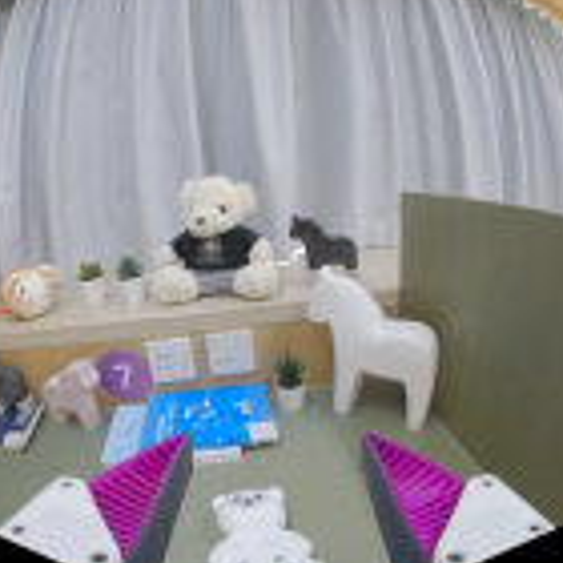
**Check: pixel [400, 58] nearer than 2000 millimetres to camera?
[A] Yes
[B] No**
[A] Yes

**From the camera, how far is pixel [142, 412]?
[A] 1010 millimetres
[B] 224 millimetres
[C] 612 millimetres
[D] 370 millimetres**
[C] 612 millimetres

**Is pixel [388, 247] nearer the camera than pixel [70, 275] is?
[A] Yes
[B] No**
[B] No

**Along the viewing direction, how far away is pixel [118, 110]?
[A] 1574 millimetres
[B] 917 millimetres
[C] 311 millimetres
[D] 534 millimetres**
[B] 917 millimetres

